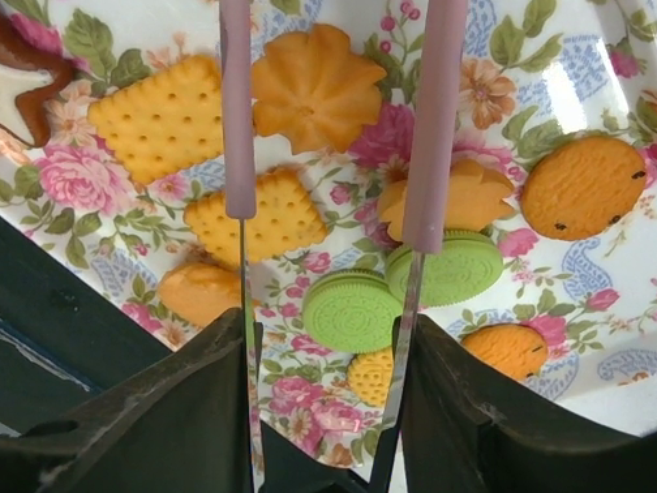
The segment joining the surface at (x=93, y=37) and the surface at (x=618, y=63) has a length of 6.4 inches.
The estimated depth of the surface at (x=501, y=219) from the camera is 8.5 inches.
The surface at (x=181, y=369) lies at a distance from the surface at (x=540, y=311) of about 7.5 inches.
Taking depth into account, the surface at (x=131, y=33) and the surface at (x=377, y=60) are 3.0 inches apart.
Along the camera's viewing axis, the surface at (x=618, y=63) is 6.8 inches out.
